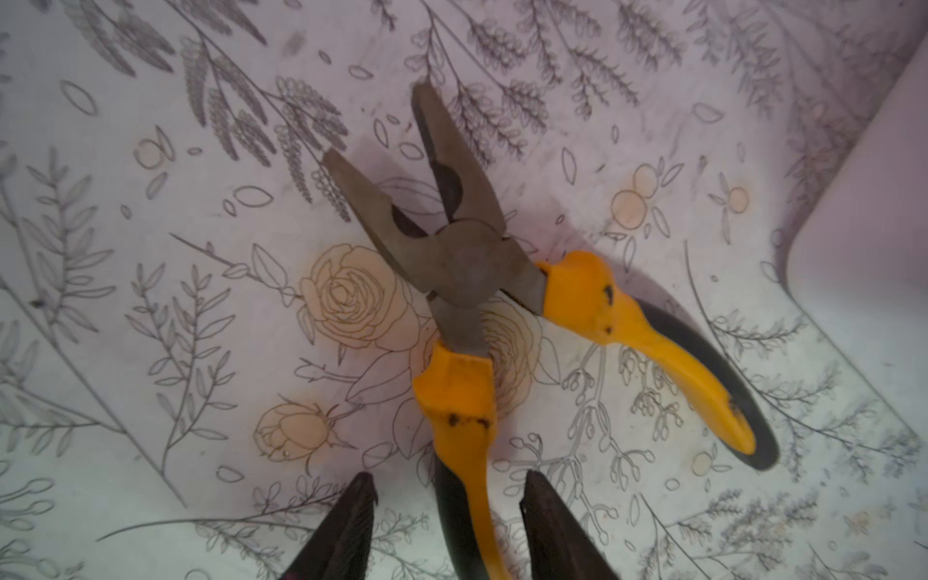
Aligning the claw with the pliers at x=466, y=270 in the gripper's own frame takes 0.5 cm to the right and 5.9 cm up.
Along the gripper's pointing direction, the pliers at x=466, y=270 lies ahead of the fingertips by 1 centimetre.
